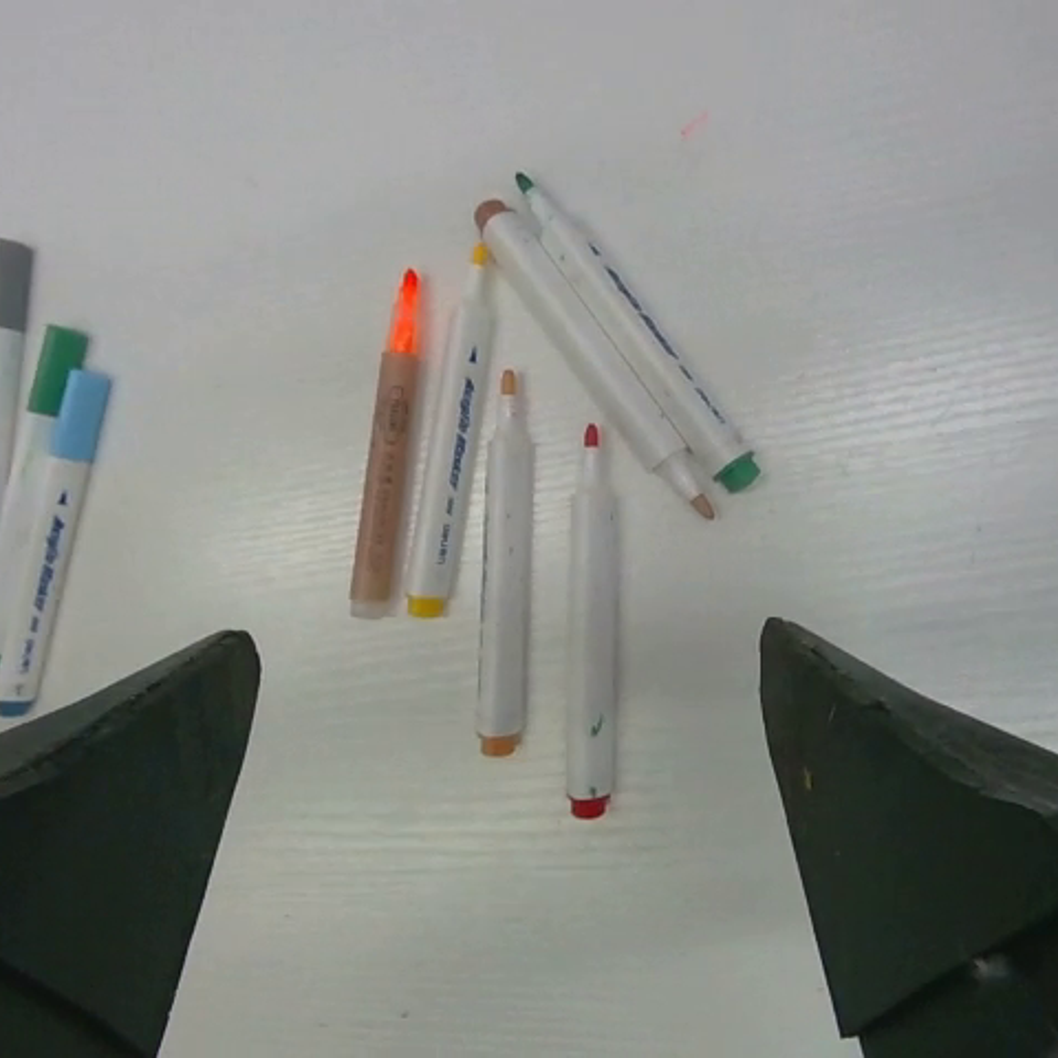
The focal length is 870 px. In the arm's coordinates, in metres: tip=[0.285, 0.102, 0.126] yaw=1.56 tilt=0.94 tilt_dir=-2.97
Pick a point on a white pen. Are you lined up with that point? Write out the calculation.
White pen: at (450, 461)
Going straight down, the gripper lands at: (608, 615)
Gap right in the image ≈ -0.045 m
Gap up in the image ≈ 0.046 m
Image right, in the arm's axes = (cos(yaw), sin(yaw)) = (cos(1.56), sin(1.56)) = (0.011, 1.000)
Image up, in the arm's axes = (-sin(yaw), cos(yaw)) = (-1.000, 0.011)
Move = gap right · image right + gap up · image up = -0.045 · (0.011, 1.000) + 0.046 · (-1.000, 0.011) = (-0.046, -0.044) m
Goal = tip + move = (0.285, 0.102) + (-0.046, -0.044) = (0.239, 0.058) m
Distance to move = √((-0.046)² + (-0.044)²) = 0.064 m
Lined up (within 0.02 m)? 0.064 ≥ 0.02, so no
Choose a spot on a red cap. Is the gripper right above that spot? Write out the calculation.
Red cap: at (587, 810)
Going straight down, the gripper lands at: (608, 615)
Gap right in the image ≈ -0.007 m
Gap up in the image ≈ -0.055 m
Image right, in the arm's axes = (cos(yaw), sin(yaw)) = (cos(1.56), sin(1.56)) = (0.011, 1.000)
Image up, in the arm's axes = (-sin(yaw), cos(yaw)) = (-1.000, 0.011)
Move = gap right · image right + gap up · image up = -0.007 · (0.011, 1.000) + (-0.055) · (-1.000, 0.011) = (0.055, -0.008) m
Goal = tip + move = (0.285, 0.102) + (0.055, -0.008) = (0.340, 0.094) m
Distance to move = √(0.055² + (-0.008)²) = 0.056 m
Lined up (within 0.02 m)? 0.056 ≥ 0.02, so no
